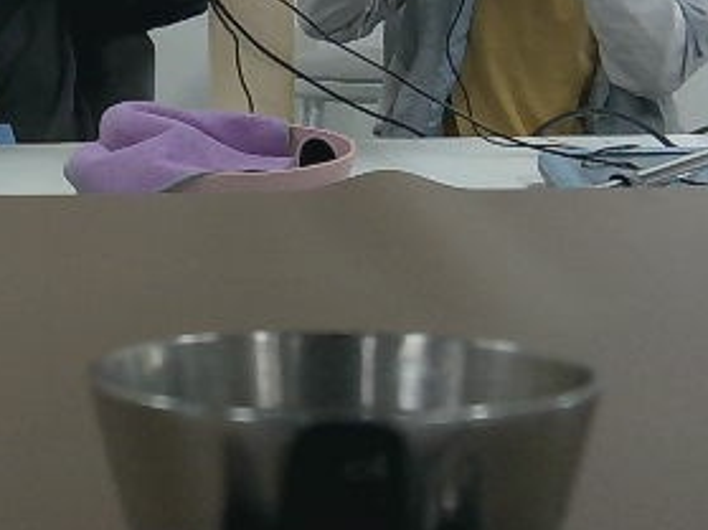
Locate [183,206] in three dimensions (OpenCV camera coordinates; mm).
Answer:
(-96, -33, 662)

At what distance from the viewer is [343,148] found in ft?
2.918

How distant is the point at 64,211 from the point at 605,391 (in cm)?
33.7

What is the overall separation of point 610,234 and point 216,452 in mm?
479

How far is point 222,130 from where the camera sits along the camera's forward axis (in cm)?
92.1

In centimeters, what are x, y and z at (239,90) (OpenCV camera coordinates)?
(-12.3, -18.9, 126.4)

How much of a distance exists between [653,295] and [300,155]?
0.352 metres

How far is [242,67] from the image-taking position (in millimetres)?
1260

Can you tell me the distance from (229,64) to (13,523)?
974 mm

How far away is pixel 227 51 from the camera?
1.255 meters

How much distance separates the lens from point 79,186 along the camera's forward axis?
78.4 cm

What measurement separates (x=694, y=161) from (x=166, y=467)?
877 mm

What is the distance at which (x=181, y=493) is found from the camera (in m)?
0.174

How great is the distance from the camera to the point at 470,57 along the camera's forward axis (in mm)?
1528

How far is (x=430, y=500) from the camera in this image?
181 mm

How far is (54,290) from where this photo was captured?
20.38 inches

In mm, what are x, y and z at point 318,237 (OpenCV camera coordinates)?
(-18, -14, 611)
